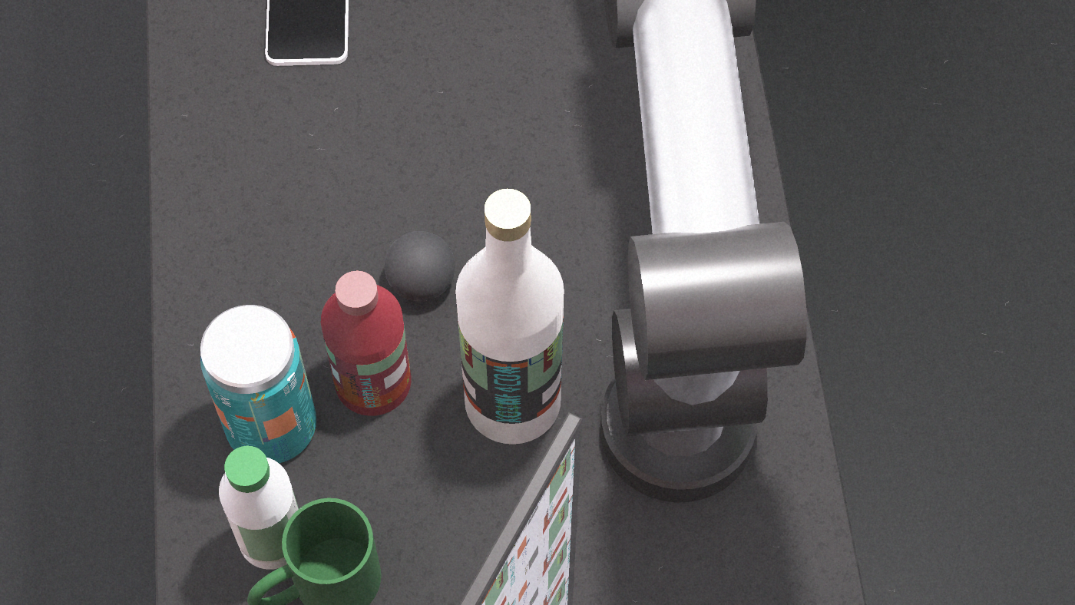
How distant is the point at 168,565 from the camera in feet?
4.666

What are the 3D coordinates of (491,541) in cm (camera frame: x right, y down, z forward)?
(-3.5, 18.2, 143.1)

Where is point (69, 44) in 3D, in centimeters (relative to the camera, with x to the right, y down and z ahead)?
(-60.6, -33.4, 243.2)

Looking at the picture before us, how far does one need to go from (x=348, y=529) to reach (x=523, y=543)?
46.1cm

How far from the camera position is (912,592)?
209.4cm

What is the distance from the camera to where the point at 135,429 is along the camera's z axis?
2184 millimetres

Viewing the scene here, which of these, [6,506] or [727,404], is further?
[6,506]

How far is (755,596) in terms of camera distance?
4.629 feet

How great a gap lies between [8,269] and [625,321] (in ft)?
3.866

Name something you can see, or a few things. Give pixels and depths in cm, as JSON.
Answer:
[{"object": "bottle", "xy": [366, 345], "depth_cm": 137.7}]

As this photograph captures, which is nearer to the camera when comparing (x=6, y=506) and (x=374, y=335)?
(x=374, y=335)

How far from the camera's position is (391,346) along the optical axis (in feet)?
4.561

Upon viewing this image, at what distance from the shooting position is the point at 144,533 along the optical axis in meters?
2.126

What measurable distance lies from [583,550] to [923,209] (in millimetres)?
1041

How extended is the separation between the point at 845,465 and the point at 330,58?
0.857 m

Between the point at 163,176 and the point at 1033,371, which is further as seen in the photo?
the point at 1033,371

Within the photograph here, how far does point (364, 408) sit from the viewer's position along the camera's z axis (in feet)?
4.811

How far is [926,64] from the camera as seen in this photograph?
2.418 m
